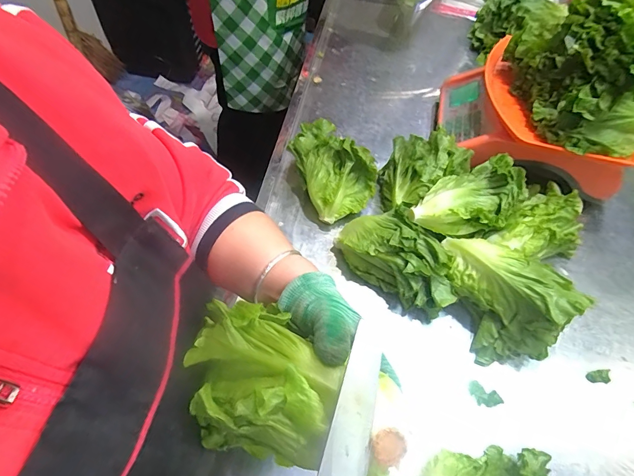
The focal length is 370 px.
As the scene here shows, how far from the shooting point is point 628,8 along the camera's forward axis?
1.567 ft

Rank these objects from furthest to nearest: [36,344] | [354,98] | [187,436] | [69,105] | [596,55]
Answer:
[354,98] → [596,55] → [187,436] → [69,105] → [36,344]

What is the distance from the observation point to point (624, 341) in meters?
0.52

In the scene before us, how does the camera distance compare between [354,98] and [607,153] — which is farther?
[354,98]

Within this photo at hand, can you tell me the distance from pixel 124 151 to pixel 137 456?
0.17 metres

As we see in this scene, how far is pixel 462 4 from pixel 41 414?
4.125 feet

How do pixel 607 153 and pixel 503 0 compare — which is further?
pixel 503 0

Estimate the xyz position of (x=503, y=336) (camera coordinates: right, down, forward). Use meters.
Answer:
(0.238, 0.126, 0.479)

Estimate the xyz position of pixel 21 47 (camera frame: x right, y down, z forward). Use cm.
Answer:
(-16.1, -10.3, 20.1)

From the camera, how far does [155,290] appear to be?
0.24m

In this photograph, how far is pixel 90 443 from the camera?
190 mm

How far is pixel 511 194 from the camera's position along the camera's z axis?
52.1 cm

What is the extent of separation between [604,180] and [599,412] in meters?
0.35

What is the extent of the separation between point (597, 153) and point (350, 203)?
0.36 metres

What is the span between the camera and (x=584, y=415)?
1.534 ft

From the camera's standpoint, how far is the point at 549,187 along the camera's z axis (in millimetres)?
580

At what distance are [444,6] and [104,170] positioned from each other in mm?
1134

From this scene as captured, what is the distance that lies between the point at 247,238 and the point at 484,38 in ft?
2.87

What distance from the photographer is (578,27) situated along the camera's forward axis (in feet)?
1.72

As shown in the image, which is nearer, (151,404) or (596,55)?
(151,404)

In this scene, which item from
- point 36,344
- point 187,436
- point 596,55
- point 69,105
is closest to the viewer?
point 36,344

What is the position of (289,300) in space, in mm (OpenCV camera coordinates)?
(-23, 52, 313)

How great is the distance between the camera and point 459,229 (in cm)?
51.9
